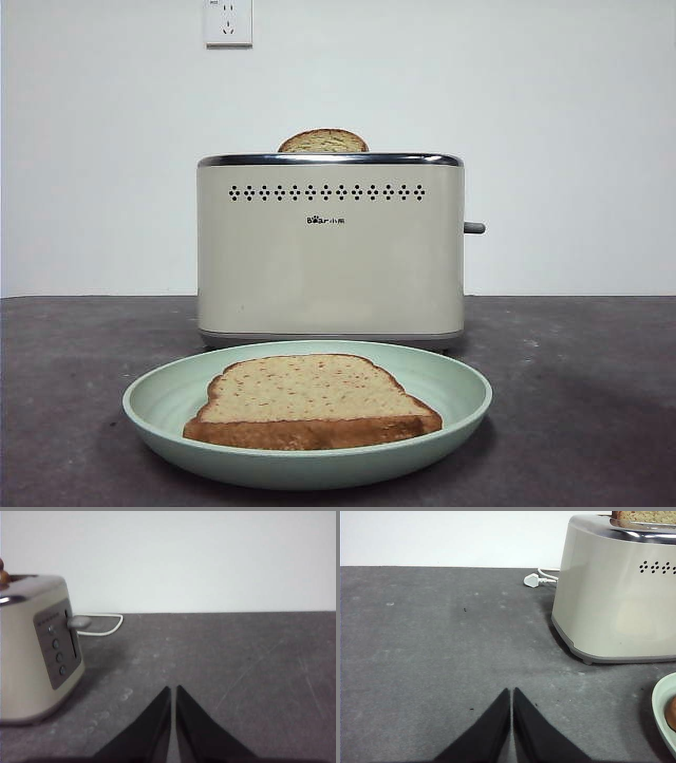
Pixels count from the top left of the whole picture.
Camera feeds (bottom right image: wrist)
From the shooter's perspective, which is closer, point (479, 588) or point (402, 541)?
point (479, 588)

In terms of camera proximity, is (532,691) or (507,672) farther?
(507,672)

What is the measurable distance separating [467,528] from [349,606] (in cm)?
37.2

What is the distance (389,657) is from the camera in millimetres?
336

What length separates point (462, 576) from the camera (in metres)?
0.642

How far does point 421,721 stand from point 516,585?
442mm

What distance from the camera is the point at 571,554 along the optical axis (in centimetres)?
33.0

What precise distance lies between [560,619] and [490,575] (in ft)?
1.130

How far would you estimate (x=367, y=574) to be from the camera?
60.5cm

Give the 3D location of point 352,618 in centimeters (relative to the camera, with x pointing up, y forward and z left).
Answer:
(3.2, 41.7, 27.8)

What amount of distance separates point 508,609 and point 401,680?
0.839 feet

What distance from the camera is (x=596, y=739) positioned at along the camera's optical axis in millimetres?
248

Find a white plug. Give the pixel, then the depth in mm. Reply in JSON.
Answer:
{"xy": [531, 579], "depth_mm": 608}

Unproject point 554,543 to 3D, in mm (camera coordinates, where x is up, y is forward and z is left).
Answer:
(289, 738, -131)

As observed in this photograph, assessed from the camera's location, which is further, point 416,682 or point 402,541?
point 402,541

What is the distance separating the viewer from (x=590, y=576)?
0.293 metres

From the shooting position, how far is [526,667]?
13.28 inches

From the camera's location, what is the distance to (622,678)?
1.090ft
